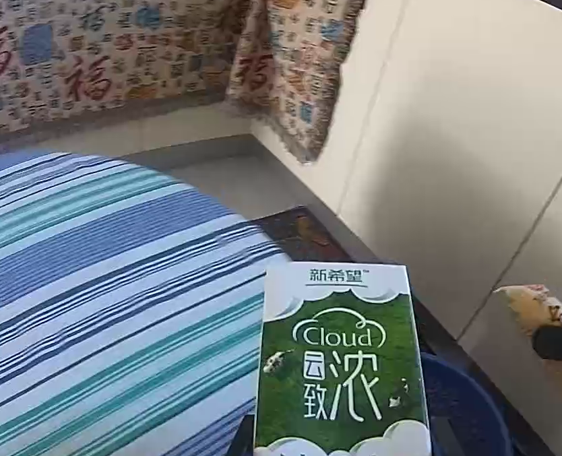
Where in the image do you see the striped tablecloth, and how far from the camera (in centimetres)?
(13,320), 24 centimeters
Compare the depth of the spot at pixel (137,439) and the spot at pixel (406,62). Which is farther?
the spot at pixel (406,62)
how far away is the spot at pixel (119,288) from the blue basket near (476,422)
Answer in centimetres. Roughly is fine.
48 centimeters
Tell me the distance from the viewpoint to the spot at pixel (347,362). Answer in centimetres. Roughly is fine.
11 centimeters
